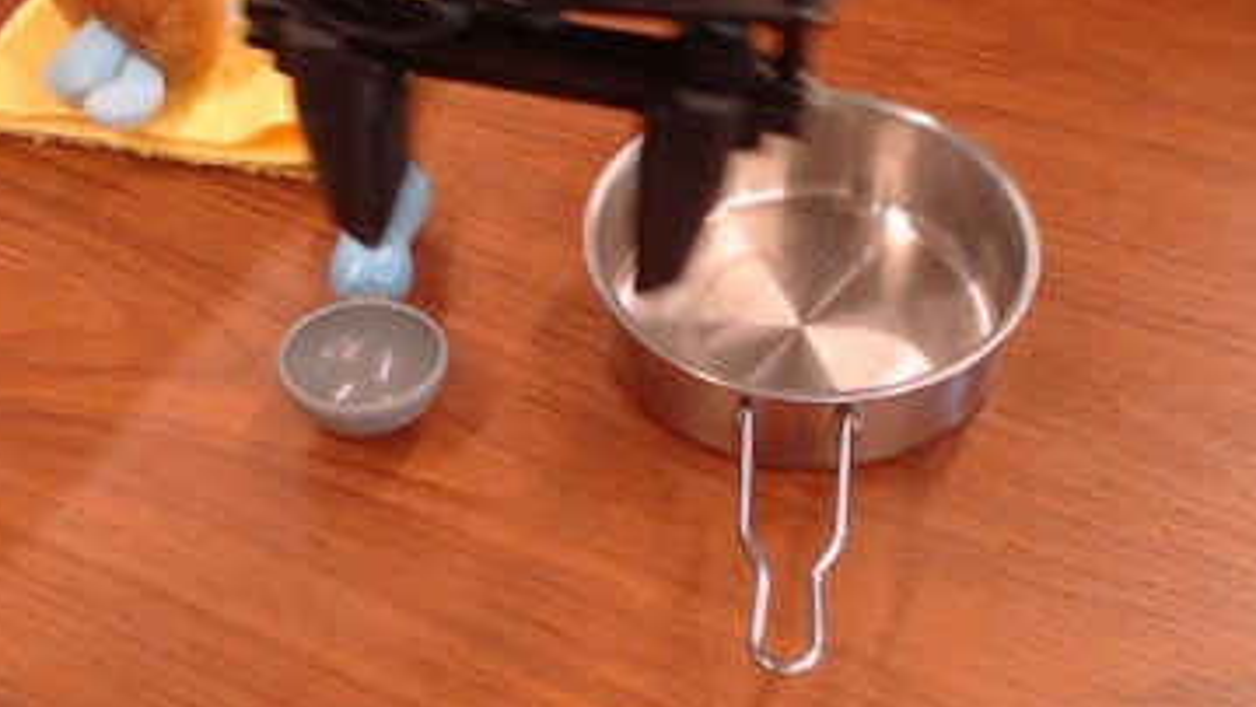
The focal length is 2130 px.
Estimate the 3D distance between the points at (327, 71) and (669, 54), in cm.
5.9
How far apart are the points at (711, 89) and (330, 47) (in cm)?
6.5
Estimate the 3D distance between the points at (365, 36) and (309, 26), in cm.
1.0
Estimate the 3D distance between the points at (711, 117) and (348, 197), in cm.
7.2
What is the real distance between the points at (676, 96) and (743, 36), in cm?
1.5
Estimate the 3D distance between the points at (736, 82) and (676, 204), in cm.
2.8
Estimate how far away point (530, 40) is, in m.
0.37
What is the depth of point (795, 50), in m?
0.36
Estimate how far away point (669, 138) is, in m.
0.36
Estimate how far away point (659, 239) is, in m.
0.38
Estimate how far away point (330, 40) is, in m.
0.36
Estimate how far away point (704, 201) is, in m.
0.37
